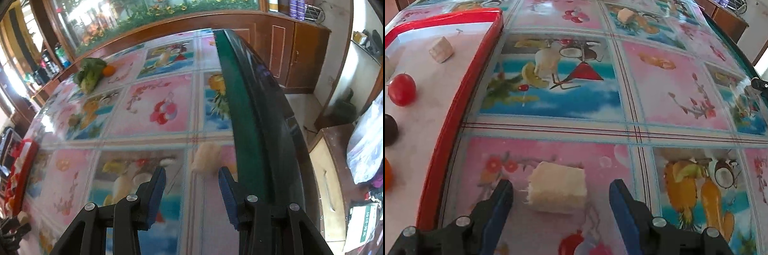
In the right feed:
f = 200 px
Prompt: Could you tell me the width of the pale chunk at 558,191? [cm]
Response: 3.4

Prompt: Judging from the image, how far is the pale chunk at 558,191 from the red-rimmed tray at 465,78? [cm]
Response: 10.3

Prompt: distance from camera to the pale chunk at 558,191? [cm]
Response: 10.8

